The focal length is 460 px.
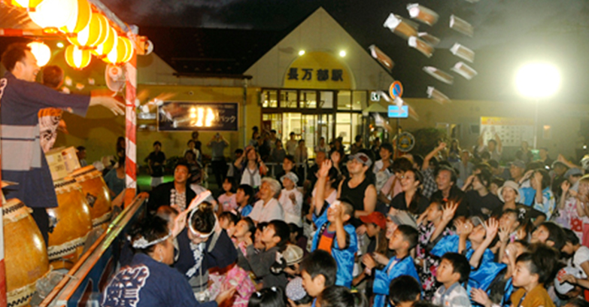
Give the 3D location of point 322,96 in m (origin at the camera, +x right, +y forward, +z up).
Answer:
(1.49, 24.33, 3.04)

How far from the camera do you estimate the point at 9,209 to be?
3.03 meters

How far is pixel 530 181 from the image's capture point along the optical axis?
7.84 m

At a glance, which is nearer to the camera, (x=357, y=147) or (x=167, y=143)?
(x=357, y=147)

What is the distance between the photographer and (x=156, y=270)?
3095 mm

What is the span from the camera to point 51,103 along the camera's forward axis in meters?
3.35

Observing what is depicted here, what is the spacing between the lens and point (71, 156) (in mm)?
4968

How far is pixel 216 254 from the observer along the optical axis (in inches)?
182

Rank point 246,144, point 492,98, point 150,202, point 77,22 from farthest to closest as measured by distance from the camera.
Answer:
point 492,98, point 246,144, point 150,202, point 77,22

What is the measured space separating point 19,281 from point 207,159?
16.4 meters

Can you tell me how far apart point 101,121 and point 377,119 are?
1367 centimetres

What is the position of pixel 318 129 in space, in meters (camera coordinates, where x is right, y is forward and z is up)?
(1.28, 24.17, 1.30)

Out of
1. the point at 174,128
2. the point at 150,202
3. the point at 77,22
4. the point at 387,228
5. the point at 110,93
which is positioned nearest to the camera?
the point at 110,93

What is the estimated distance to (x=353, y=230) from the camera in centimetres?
549

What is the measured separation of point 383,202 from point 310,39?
1716cm

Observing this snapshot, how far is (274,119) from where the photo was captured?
927 inches

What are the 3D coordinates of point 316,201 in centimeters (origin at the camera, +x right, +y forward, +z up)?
(30, 634, -66)

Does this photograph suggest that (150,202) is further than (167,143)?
No

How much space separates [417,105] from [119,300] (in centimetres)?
2581

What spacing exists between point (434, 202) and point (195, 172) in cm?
483

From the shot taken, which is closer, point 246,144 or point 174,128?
point 174,128

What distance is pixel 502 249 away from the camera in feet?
17.1

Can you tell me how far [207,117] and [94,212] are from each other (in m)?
10.6
